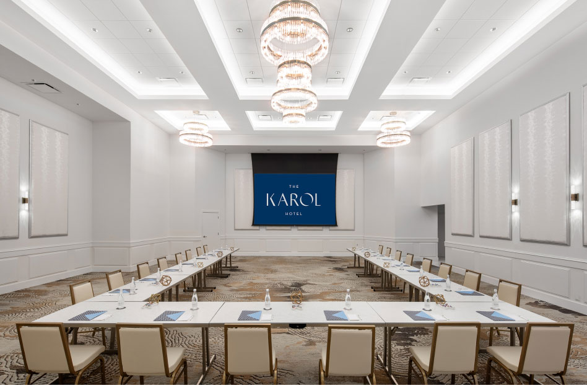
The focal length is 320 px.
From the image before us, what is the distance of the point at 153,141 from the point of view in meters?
11.8

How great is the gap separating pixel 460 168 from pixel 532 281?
4013mm

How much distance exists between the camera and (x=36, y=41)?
6.07 meters

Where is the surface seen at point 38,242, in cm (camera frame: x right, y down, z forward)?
(-645, 125, 817)

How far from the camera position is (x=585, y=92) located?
5.63 metres

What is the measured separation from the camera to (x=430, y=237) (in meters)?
13.1

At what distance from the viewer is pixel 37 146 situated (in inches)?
318

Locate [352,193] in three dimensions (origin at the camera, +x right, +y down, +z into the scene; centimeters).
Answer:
(269, 6, 1469)

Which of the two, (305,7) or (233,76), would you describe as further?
(233,76)

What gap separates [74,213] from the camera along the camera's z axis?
9.44 metres

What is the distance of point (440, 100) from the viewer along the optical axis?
898 centimetres

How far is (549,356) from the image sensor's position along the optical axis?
9.52 ft

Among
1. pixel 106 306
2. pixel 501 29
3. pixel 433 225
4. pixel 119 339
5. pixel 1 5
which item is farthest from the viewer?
pixel 433 225

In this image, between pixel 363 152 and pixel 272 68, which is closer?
pixel 272 68

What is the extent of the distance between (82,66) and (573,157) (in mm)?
9956

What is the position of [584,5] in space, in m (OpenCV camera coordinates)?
(4.53, -2.90, 5.02)

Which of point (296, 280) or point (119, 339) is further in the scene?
point (296, 280)

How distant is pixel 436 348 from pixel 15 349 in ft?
17.0

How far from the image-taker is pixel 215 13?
559cm

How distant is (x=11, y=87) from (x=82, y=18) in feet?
10.1

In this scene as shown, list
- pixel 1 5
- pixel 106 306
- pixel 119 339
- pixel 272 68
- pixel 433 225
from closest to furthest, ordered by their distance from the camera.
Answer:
pixel 119 339 → pixel 106 306 → pixel 1 5 → pixel 272 68 → pixel 433 225

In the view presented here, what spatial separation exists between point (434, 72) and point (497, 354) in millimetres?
6797

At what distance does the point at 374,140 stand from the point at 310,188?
11.6 feet
